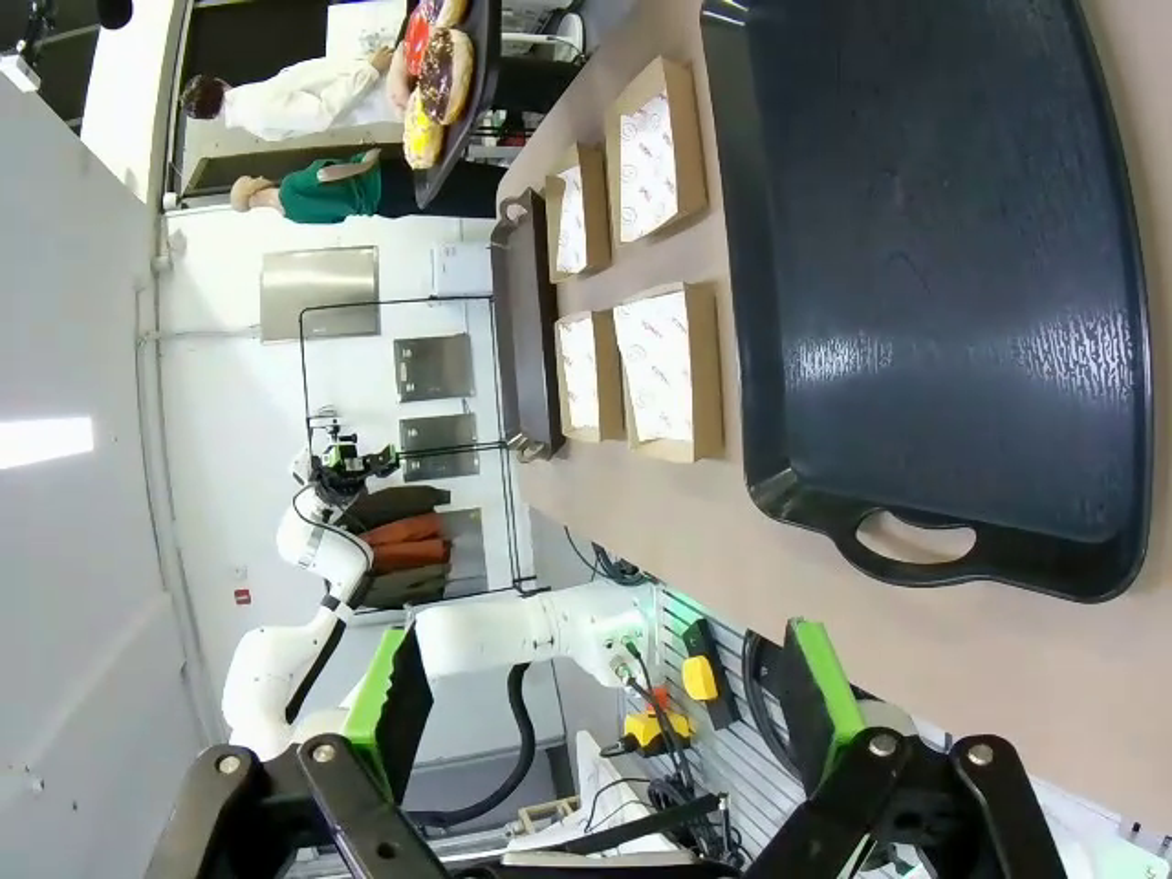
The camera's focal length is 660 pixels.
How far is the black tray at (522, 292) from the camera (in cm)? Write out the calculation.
True size ≈ 39.3 cm
Edge pixels: (517, 199), (536, 457)
Size in the image = sqrt((536 - 517)^2 + (457 - 199)^2) = 259 px
Depth = focal length * true size / size in the image = 660 * 39.3 / 259 = 100.1 cm
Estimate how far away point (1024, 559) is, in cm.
25.1
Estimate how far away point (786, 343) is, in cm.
42.5
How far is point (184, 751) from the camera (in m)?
3.00
